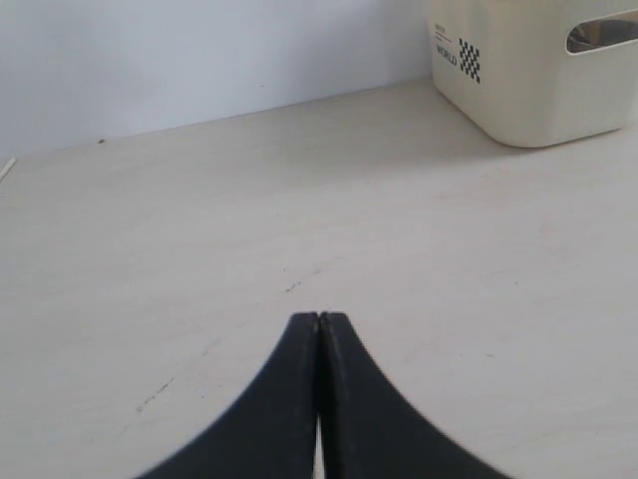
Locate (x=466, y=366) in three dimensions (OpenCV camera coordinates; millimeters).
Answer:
(90, 91, 300)

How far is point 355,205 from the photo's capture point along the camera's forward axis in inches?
17.92

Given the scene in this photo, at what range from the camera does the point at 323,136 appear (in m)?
0.576

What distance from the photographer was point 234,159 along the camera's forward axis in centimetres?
56.7

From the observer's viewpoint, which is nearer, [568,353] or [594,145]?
[568,353]

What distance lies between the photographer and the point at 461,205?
428 millimetres

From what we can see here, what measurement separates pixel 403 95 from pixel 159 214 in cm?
33.8

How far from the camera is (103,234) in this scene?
0.485 m

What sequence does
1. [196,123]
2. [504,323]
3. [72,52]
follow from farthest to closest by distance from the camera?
[196,123]
[72,52]
[504,323]

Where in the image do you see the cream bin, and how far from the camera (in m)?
[527, 89], 0.440 m

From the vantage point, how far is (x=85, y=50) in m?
0.596

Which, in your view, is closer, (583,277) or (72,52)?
(583,277)

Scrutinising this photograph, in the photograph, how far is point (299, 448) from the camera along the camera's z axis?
65 millimetres

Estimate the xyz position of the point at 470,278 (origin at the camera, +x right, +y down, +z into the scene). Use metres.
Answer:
(0.111, 0.044, 0.357)

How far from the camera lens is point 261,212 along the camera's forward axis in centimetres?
47.0

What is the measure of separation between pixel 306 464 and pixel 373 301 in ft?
0.976

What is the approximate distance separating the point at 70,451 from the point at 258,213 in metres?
0.243

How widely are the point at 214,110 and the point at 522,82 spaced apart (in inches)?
15.32
